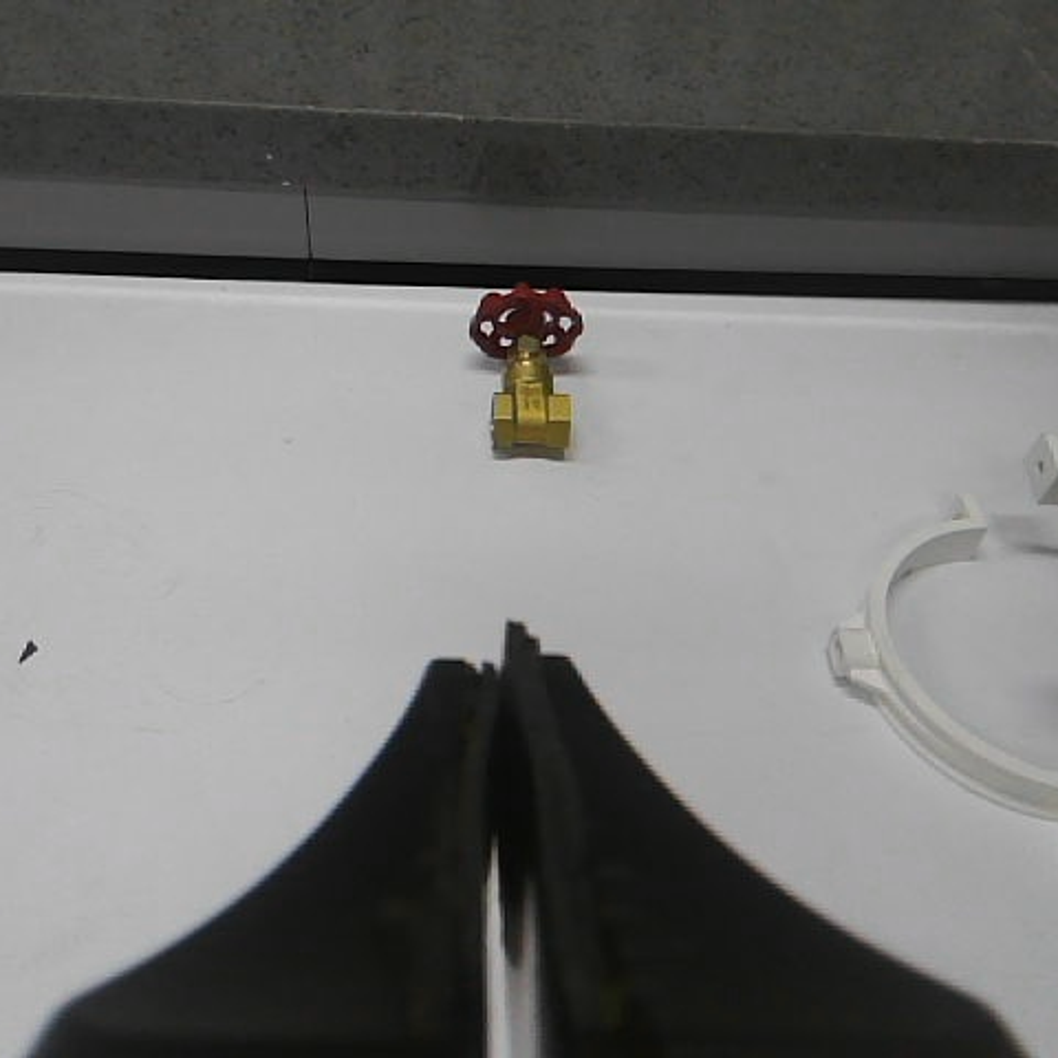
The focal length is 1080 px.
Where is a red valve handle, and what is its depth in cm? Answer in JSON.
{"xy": [516, 314], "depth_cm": 49.0}
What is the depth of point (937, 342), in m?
0.55
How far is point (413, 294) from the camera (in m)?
0.55
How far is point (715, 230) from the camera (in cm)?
54.8
